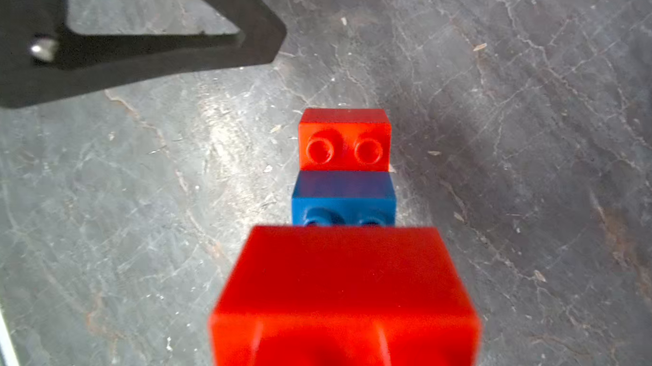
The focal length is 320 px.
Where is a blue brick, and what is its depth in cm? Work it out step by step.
Position in the image: (334, 198)
Opposite edges: (292, 197), (395, 198)
Apparent size = √((395 - 292)² + (198 - 197)²) = 103 px
Actual size ≈ 3.1 cm
Depth = focal length × actual size / apparent size = 320 × 3.1 / 103 = 9.6 cm
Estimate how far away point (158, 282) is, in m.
0.197
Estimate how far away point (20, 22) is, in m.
0.071
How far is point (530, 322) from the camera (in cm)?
16.3
